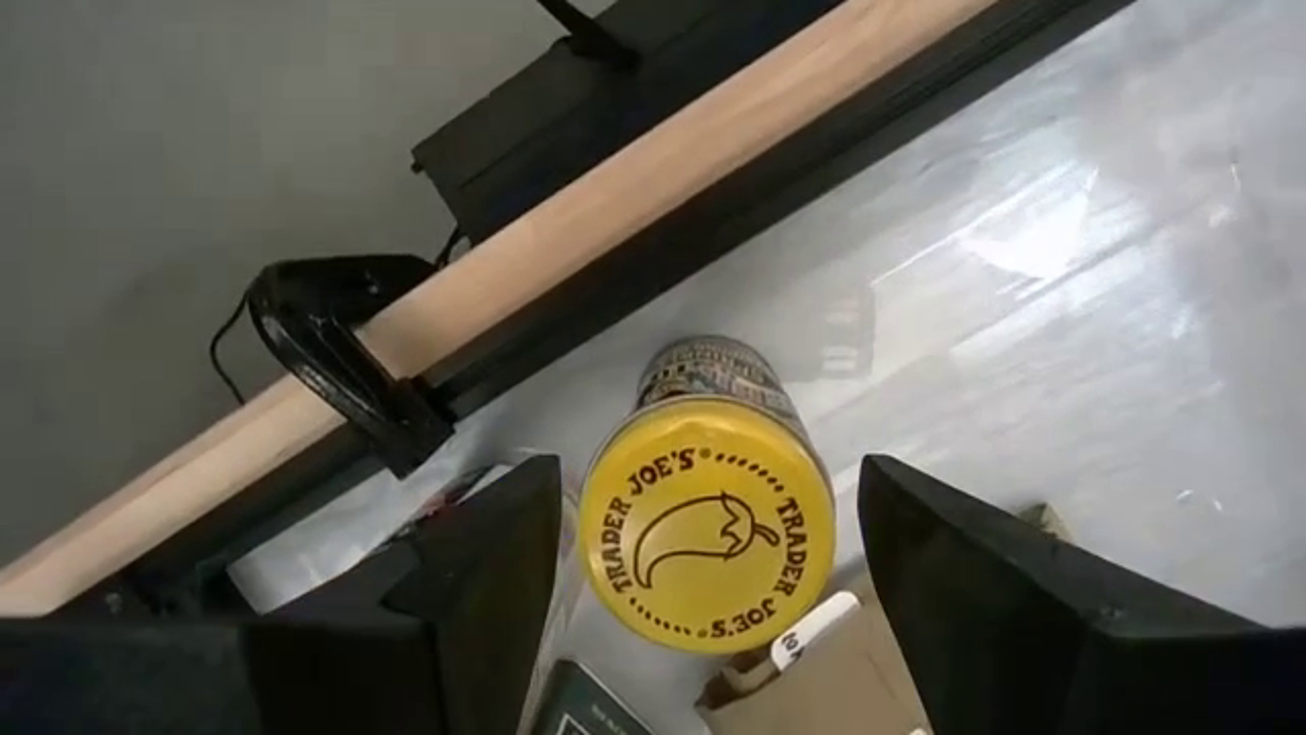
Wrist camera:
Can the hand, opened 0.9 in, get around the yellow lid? No
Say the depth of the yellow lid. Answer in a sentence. The distance between the lens and the yellow lid is 4.6 in.
